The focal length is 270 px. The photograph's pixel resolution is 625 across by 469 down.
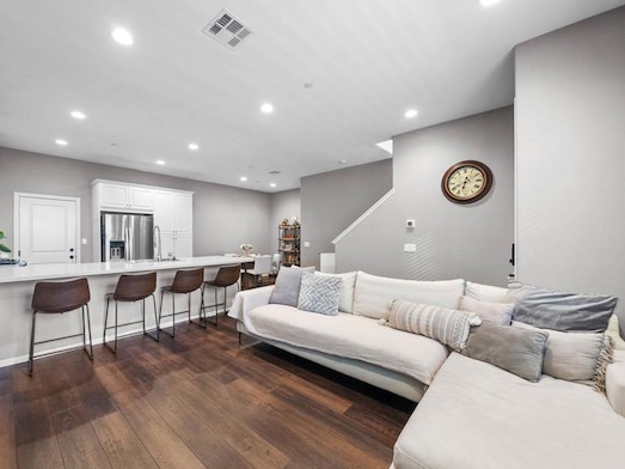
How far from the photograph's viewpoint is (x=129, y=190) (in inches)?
204

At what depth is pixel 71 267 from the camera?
2944 mm

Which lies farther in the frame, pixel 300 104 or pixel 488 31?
pixel 300 104

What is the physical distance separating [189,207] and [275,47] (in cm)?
489

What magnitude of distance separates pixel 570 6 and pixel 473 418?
2.74 m

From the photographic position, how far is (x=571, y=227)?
2262mm

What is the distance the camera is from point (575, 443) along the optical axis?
1.15 metres

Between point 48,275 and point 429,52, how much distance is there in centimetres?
408

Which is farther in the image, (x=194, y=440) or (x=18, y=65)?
(x=18, y=65)

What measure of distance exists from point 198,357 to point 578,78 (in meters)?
4.03

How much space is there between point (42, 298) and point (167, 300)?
143 centimetres

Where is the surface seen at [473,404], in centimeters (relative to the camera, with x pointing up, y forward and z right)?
(-83, 139, 78)

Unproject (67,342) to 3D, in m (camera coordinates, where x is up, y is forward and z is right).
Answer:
(-1.19, 2.74, -2.69)

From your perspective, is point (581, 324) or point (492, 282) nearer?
point (581, 324)

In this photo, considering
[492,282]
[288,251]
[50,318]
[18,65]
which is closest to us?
[18,65]

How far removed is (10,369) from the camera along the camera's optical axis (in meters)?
2.31

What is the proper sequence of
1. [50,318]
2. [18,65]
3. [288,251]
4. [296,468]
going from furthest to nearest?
[288,251] → [50,318] → [18,65] → [296,468]

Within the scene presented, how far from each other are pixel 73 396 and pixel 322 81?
11.6ft

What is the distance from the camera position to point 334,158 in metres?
5.50

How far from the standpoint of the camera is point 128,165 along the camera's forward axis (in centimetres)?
541

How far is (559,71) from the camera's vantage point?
2.35m

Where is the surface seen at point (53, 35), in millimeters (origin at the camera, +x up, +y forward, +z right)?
(1484, 1932, -1946)

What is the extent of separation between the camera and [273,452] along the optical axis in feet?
5.14
